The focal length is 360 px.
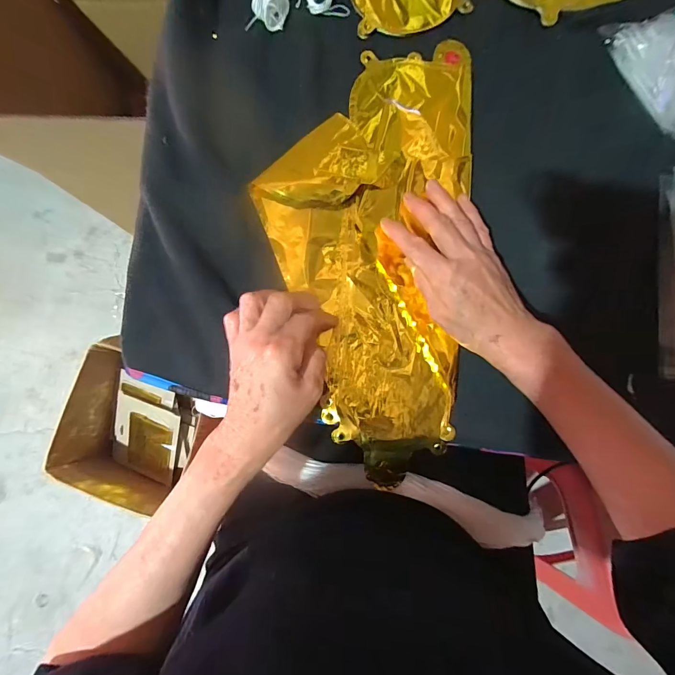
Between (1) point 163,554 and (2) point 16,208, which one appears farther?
(2) point 16,208

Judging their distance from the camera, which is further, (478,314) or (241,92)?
(241,92)

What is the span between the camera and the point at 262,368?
28.3cm

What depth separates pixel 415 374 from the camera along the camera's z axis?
34.8 cm

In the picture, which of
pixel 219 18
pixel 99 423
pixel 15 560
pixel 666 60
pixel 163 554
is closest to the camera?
pixel 163 554

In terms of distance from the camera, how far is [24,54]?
732 mm

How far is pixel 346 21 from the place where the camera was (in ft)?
1.260

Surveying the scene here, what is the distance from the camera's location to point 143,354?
0.360 metres

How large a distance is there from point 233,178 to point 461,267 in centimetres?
24.9

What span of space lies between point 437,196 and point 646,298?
0.218 m

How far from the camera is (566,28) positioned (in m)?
0.377

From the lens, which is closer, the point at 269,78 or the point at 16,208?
the point at 269,78

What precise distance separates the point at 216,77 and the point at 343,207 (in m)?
0.197

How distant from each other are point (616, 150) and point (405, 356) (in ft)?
0.963

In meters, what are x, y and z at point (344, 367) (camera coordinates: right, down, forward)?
(0.007, 0.030, 0.355)

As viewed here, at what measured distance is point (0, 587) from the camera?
1.007 meters

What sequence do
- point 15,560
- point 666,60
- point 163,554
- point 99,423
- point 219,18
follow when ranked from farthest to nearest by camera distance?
point 15,560 > point 99,423 > point 219,18 > point 666,60 > point 163,554

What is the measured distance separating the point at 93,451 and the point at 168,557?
0.728 m

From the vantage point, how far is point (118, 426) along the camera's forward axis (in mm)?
862

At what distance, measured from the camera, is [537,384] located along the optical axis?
0.297 metres

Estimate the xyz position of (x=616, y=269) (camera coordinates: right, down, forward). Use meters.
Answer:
(0.270, -0.065, 0.351)

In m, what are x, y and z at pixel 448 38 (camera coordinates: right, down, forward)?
(0.116, -0.313, 0.380)

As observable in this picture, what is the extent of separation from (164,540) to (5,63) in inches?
37.24
